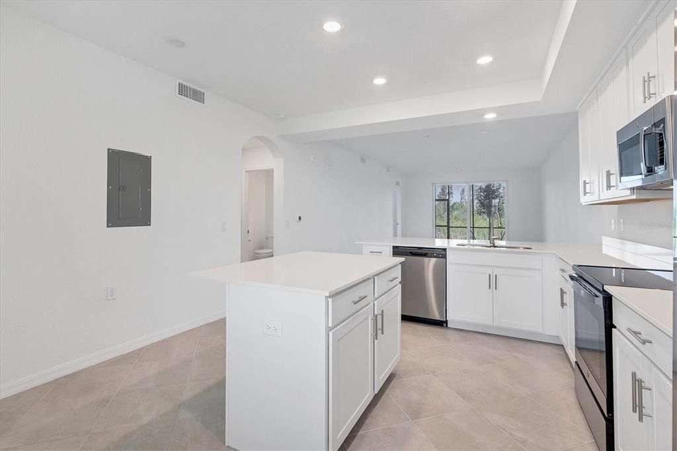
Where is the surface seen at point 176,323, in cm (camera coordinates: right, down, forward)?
(-171, 103, 343)

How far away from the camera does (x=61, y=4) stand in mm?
2252

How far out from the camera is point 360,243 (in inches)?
157

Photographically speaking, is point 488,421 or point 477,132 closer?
point 488,421

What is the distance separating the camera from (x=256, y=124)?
14.7 ft

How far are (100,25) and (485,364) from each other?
4.04m

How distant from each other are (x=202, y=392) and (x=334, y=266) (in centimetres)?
129

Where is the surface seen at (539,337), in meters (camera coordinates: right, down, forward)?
(1.95, 1.09, 3.17)

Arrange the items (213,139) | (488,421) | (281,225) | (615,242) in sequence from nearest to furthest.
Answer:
(488,421) < (615,242) < (213,139) < (281,225)

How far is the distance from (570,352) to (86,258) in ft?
12.9

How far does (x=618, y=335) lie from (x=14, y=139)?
3.75m

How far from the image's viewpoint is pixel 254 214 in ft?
22.4

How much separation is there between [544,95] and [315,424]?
3471 millimetres

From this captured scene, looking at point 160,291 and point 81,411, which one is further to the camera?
point 160,291

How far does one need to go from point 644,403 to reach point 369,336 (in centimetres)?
119

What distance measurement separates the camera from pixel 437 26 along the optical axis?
249 centimetres

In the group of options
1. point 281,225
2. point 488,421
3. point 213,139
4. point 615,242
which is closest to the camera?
point 488,421

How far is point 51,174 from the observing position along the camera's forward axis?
97.7 inches

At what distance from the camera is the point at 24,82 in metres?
2.34

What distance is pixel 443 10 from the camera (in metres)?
2.29

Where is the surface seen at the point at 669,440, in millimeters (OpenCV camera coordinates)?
(1044, 677, 1029)

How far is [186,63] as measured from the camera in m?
3.09

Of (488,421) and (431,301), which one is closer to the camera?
(488,421)
